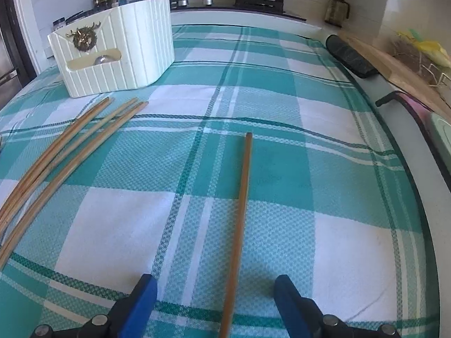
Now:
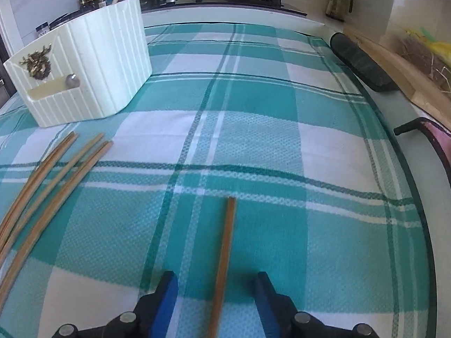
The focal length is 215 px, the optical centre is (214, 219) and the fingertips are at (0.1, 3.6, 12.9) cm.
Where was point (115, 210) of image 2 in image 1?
[153, 144]
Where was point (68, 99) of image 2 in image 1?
[107, 70]
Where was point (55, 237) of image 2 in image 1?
[94, 166]
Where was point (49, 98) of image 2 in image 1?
[88, 69]
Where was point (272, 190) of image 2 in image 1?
[279, 134]
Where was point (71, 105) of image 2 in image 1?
[108, 76]
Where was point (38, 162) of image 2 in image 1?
[72, 120]
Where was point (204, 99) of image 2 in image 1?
[222, 79]
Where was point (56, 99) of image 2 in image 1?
[95, 70]
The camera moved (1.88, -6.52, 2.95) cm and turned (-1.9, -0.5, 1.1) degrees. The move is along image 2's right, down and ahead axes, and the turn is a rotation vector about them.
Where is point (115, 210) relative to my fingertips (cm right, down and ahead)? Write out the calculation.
Match in image 1: (153, 144)
Lens distortion: too large to triangulate
Depth ≈ 14.5 cm
Right of the camera ≈ -7.2 cm
Down from the camera ≈ -0.6 cm
Offset = (right, down, depth) − fingertips = (-7.2, -0.6, 14.5) − (0.1, 3.6, 12.9) = (-7.3, -4.2, 1.6) cm
Would the fingertips close on that exact spot? no
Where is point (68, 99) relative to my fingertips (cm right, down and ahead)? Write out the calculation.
Match in image 1: (107, 70)
Lens distortion: too large to triangulate
Depth ≈ 16.7 cm
Right of the camera ≈ -16.0 cm
Down from the camera ≈ -13.3 cm
Offset = (right, down, depth) − fingertips = (-16.0, -13.3, 16.7) − (0.1, 3.6, 12.9) = (-16.1, -16.9, 3.8) cm
Would the fingertips close on that exact spot? no
